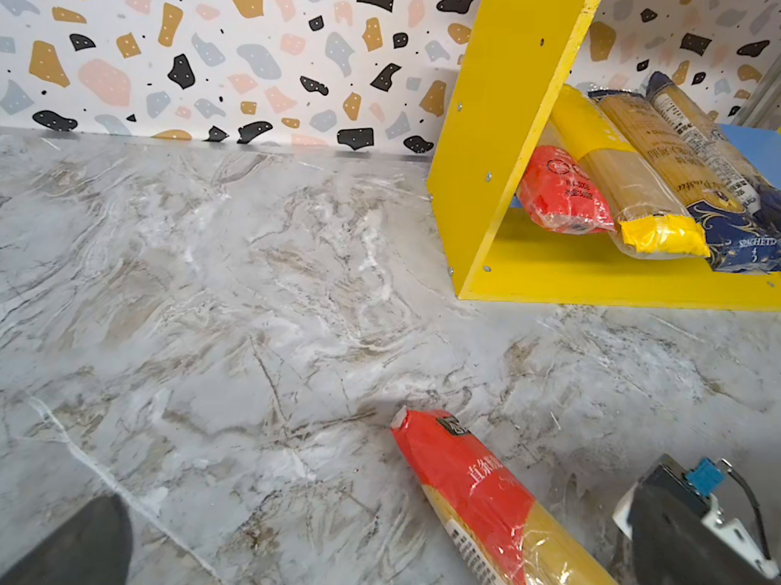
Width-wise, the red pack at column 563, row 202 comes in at 0.08 m.
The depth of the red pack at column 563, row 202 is 0.43 m.
